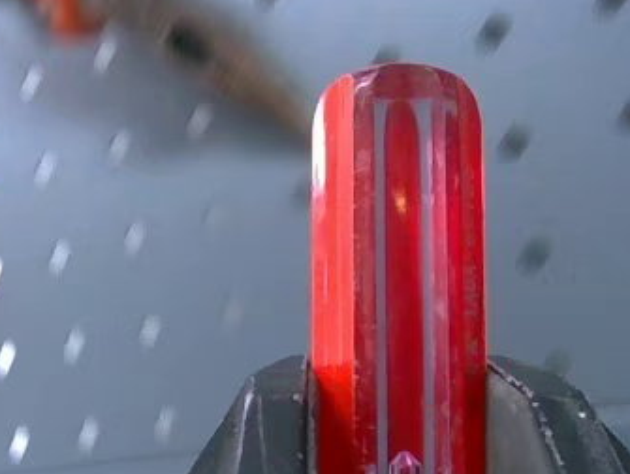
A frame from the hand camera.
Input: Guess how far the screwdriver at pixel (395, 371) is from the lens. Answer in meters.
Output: 0.091 m or so.
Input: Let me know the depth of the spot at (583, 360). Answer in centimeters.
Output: 15.5 cm from the camera.
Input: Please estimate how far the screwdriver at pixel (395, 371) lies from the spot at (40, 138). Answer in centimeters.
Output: The distance is about 14.4 cm.
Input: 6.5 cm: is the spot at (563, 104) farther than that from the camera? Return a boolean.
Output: True
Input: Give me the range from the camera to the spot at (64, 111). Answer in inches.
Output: Looks like 7.8 in.
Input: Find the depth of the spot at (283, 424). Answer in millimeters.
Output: Approximately 80 mm.
